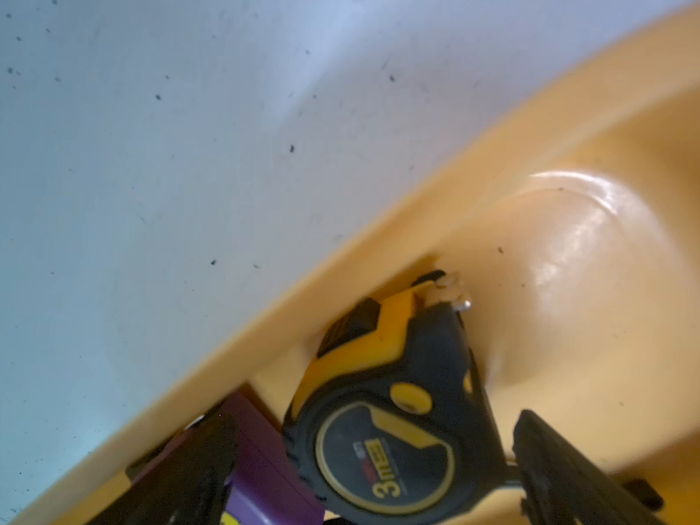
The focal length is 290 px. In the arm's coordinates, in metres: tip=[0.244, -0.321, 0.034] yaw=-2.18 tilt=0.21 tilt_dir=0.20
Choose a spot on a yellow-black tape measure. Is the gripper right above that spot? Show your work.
Yellow-black tape measure: pixel (383, 454)
Where the gripper would land: (375, 425)
Gap right in the image ≈ 0.004 m
Gap up in the image ≈ 0.004 m
Image right, in the arm's axes = (cos(yaw), sin(yaw)) = (cos(-2.18), sin(-2.18)) = (-0.572, -0.820)
Image up, in the arm's axes = (-sin(yaw), cos(yaw)) = (0.820, -0.572)
Move = gap right × image right + gap up × image up = 0.004 × (-0.572, -0.820) + 0.004 × (0.820, -0.572) = (0.001, -0.006) m
New position = tip + move = (0.244, -0.321) + (0.001, -0.006) = (0.245, -0.327) m
Distance to move = √(0.001² + (-0.006)²) = 0.006 m
Lined up (within 0.02 m)? 0.006 < 0.02, so yes
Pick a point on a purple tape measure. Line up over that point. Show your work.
Purple tape measure: pixel (269, 454)
Where the gripper would land: (375, 425)
Gap right in the image ≈ -0.044 m
Gap up in the image ≈ -0.028 m
Image right, in the arm's axes = (cos(yaw), sin(yaw)) = (cos(-2.18), sin(-2.18)) = (-0.572, -0.820)
Image up, in the arm's axes = (-sin(yaw), cos(yaw)) = (0.820, -0.572)
Move = gap right × image right + gap up × image up = -0.044 × (-0.572, -0.820) + (-0.028) × (0.820, -0.572) = (0.002, 0.052) m
New position = tip + move = (0.244, -0.321) + (0.002, 0.052) = (0.246, -0.269) m
Distance to move = √(0.002² + 0.052²) = 0.052 m
Lined up already (within 0.02 m)? 0.052 ≥ 0.02, so no
